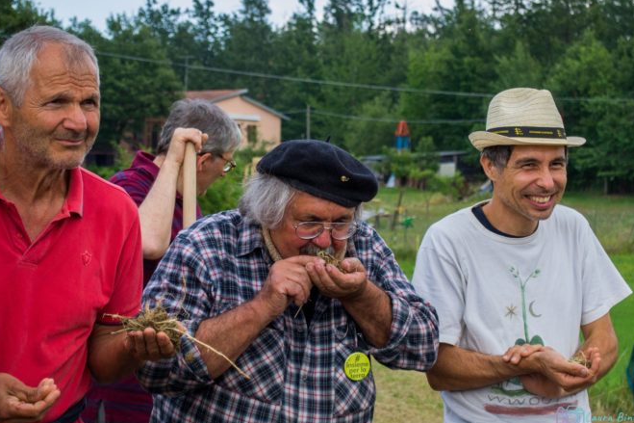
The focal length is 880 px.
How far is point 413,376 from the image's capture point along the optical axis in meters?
9.63

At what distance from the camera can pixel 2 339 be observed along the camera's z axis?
261cm

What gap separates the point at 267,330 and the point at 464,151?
221 feet

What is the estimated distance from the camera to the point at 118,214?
295 cm

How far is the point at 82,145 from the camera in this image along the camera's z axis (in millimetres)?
2770

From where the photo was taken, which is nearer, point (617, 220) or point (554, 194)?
point (554, 194)

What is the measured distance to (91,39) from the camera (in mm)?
65723

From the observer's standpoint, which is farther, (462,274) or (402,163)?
(402,163)

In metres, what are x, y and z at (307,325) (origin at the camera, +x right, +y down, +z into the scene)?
(-0.03, 0.40, 3.08)

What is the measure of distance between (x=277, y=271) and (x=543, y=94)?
5.49ft

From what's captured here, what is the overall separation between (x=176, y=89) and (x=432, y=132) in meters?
22.4

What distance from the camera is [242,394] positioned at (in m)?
2.96

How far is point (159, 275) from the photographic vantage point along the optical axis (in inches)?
120

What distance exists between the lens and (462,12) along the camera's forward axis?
7263cm

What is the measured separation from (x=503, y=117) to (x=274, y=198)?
124 centimetres

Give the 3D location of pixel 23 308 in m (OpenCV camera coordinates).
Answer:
(-0.87, 0.29, 2.62)

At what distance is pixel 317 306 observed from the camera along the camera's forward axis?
122 inches

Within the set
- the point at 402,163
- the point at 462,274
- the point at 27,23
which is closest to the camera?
the point at 462,274

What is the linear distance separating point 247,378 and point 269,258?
44 cm

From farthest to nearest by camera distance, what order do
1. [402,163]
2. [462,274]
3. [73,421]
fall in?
[402,163] > [462,274] > [73,421]

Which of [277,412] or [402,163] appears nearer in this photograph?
[277,412]

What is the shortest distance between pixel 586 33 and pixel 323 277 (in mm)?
63215

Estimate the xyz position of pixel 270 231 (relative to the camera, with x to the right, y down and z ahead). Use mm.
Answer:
(-165, 72, 3126)
